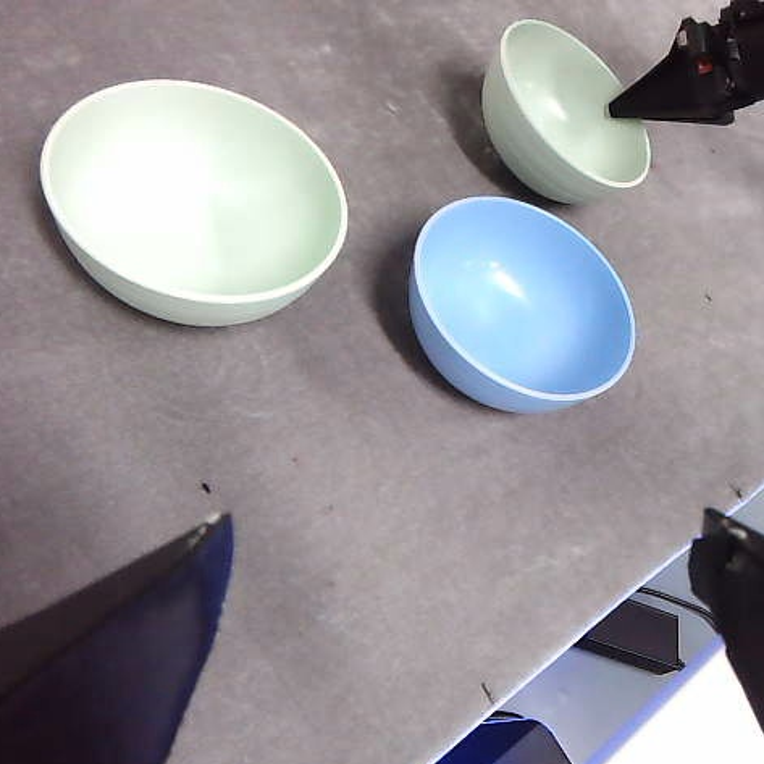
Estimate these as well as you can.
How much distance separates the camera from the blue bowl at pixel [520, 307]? about 0.461 metres
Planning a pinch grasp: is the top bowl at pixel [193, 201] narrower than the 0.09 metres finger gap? no
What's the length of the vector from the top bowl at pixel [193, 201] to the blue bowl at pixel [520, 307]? about 0.200 metres
